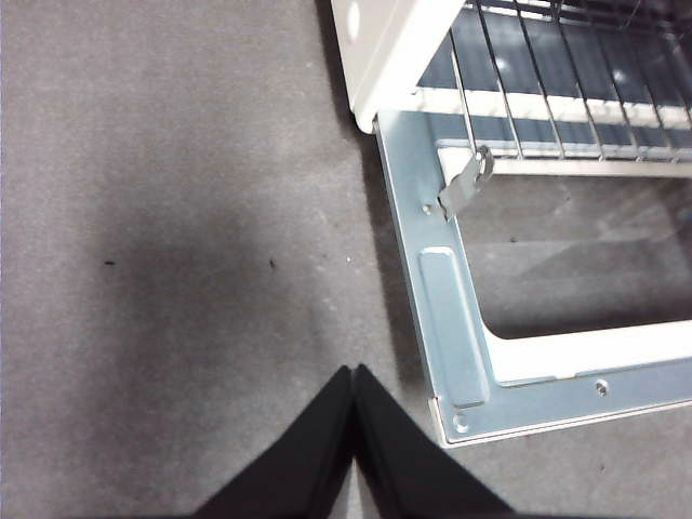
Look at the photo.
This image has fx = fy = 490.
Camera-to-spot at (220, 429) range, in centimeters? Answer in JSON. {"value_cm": 21.4}
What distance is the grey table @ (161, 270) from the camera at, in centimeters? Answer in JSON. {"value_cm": 23.2}
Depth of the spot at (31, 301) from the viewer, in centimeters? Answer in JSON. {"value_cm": 21.2}
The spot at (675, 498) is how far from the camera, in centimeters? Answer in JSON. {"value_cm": 26.6}
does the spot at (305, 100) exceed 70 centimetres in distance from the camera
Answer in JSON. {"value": false}
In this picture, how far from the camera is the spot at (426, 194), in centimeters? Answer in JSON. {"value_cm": 24.1}
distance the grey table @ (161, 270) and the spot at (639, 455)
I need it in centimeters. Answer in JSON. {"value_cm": 27.0}
